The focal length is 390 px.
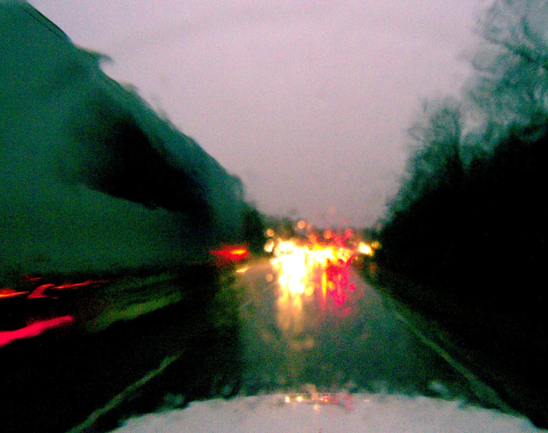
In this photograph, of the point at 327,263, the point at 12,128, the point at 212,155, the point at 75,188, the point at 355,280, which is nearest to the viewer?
the point at 12,128

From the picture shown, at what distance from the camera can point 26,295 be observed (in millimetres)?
4165

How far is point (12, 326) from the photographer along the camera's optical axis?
12.6ft

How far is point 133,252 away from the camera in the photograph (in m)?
6.40

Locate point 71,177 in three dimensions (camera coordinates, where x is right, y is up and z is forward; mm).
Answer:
(-2381, 439, 5030)

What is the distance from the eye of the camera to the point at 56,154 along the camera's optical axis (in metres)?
4.73

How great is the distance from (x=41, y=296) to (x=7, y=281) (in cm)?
40

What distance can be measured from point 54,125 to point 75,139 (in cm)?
40

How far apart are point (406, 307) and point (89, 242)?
722 cm

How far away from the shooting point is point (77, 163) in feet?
16.8

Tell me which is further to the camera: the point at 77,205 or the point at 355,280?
the point at 355,280

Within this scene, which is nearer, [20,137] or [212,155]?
[20,137]

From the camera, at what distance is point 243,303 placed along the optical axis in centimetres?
1042

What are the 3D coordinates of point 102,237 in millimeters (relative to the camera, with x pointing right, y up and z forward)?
(-2280, -304, 5571)

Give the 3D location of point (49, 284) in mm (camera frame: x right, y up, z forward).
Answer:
(-2410, -752, 4523)

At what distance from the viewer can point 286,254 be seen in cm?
4336

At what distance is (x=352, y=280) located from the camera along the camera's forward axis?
233ft

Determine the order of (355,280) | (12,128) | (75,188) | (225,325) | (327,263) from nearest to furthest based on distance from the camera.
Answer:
1. (12,128)
2. (75,188)
3. (225,325)
4. (327,263)
5. (355,280)

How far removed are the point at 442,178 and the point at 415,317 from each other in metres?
20.5

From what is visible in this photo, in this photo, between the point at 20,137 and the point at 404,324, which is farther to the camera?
the point at 404,324

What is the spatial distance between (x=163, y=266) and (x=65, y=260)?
9.25 feet

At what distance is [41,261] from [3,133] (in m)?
1.30

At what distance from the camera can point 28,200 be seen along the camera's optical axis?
431cm
